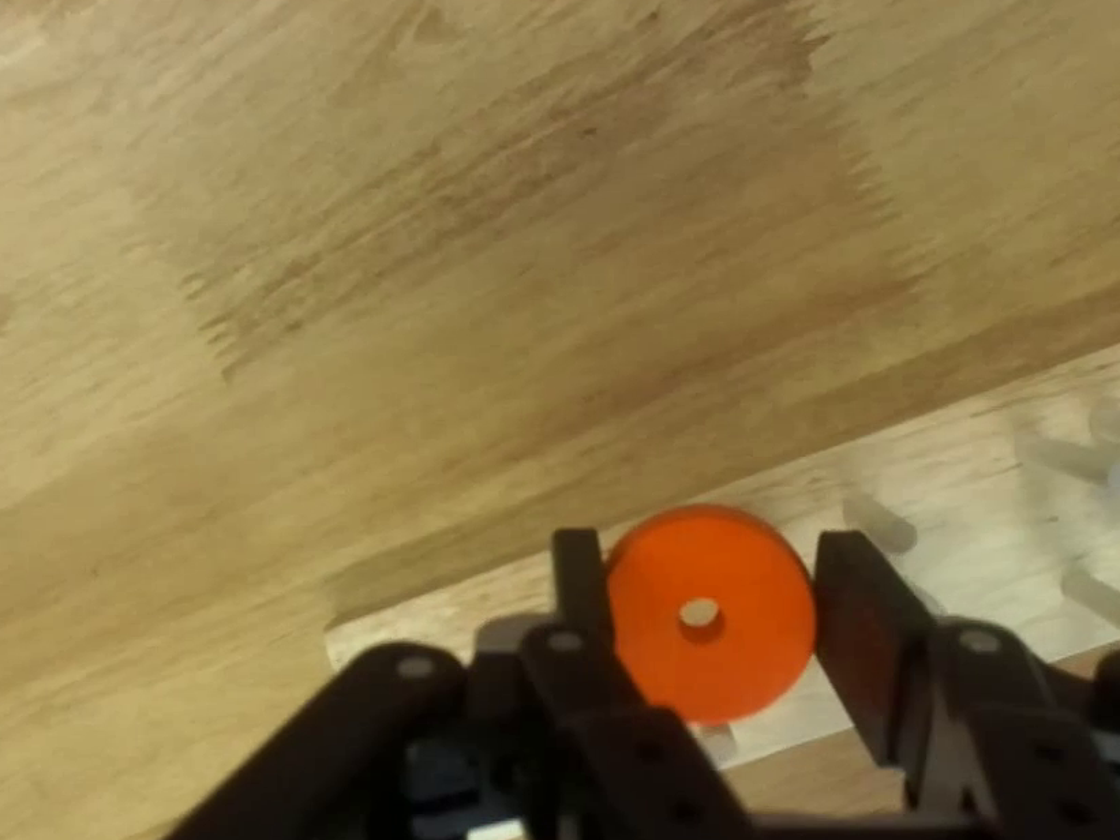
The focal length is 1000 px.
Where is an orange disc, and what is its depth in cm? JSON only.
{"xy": [707, 573], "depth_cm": 16.4}
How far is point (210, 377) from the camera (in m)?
0.208
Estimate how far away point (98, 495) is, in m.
0.213
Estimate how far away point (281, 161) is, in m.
0.201
